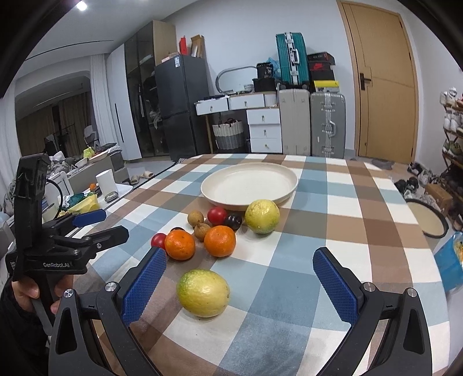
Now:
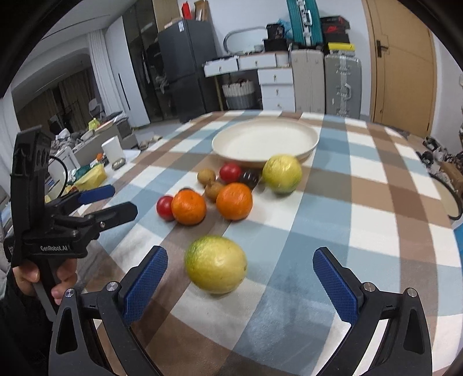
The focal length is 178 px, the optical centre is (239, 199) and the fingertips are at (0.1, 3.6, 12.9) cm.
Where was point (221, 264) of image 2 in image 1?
[208, 291]
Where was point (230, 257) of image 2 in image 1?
[215, 286]
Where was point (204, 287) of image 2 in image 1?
[193, 311]
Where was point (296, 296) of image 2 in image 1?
[274, 320]
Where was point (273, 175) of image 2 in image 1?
[254, 218]
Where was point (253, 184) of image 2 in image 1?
[236, 226]
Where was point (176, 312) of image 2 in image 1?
[168, 333]
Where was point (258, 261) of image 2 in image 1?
[240, 291]
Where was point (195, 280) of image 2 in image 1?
[186, 305]
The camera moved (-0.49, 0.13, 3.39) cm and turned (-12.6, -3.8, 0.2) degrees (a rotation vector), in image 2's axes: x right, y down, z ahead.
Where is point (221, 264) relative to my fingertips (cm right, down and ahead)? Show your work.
Same point in image 1: (208, 291)
Lens distortion: too large to triangulate
Estimated depth ≈ 13.0 cm
Right of the camera ≈ -1.4 cm
Down from the camera ≈ 4.9 cm
From the fingertips = (right, down, depth) - fingertips = (-1.4, 4.9, 13.0) - (0.1, 3.6, 12.9) = (-1.5, 1.3, 0.1) cm
Would the fingertips close on that exact spot? maybe
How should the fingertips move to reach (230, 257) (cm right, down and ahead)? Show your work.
Same point in image 1: (215, 286)
Lens distortion: too large to triangulate
Estimated depth ≈ 13.5 cm
Right of the camera ≈ -0.8 cm
Down from the camera ≈ 4.6 cm
From the fingertips = (right, down, depth) - fingertips = (-0.8, 4.6, 13.5) - (0.1, 3.6, 12.9) = (-0.9, 1.0, 0.6) cm
Would the fingertips close on that exact spot? maybe
